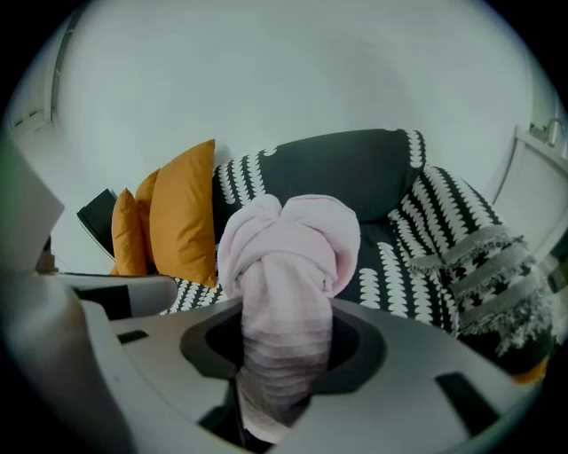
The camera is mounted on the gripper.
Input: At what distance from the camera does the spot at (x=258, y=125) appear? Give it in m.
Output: 0.385 m
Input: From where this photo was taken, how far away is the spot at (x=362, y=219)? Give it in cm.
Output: 42.8 cm
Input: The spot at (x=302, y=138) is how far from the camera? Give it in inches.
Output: 15.4 in
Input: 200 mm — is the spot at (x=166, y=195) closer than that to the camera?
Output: no
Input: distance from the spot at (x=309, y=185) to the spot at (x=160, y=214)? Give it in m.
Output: 0.542 m
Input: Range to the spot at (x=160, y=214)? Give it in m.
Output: 0.390 m
